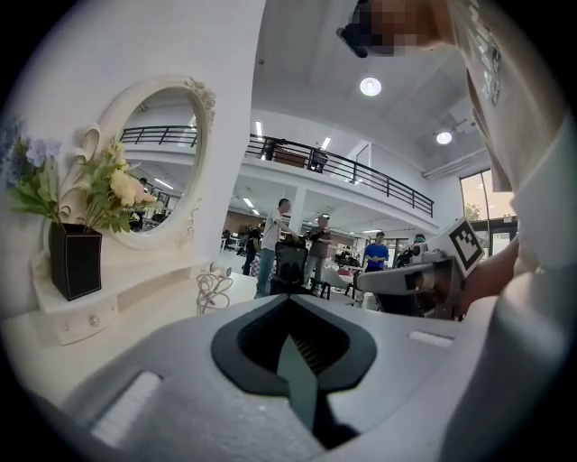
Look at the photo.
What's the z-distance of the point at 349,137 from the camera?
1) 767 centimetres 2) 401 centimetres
2

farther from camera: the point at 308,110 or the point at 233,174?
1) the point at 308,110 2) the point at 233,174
1

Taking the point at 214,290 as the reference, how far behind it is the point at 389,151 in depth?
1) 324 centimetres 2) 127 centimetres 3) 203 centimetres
1

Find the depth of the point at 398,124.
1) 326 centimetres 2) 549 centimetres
1

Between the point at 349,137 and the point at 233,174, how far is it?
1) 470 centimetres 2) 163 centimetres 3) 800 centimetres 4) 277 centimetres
1

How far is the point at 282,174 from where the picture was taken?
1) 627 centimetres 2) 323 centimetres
2

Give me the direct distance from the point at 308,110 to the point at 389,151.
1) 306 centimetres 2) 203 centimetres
1

